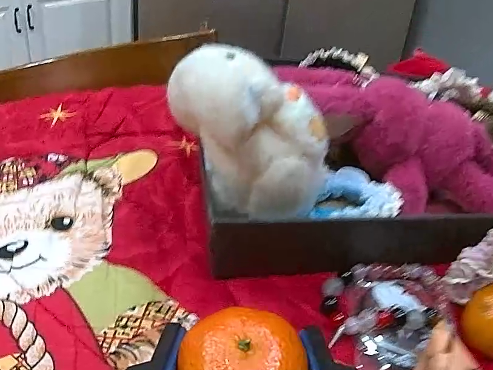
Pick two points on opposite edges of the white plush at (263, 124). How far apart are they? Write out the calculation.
Real size ≈ 5.4 cm
Edge pixels: (204, 155), (310, 100)
Apparent size = sqrt((310 - 204)^2 + (155 - 100)^2) = 119 px
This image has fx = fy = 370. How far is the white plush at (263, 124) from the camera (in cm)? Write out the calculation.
Distance from the camera = focal length * real size / apparent size = 370 * 5.4 / 119 = 16.8 cm
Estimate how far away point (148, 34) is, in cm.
97.0
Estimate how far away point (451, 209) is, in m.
0.224
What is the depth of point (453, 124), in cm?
21.1
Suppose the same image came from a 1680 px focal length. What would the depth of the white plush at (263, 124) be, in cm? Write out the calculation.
Distance from the camera = focal length * real size / apparent size = 1680 * 5.4 / 119 = 76.2 cm
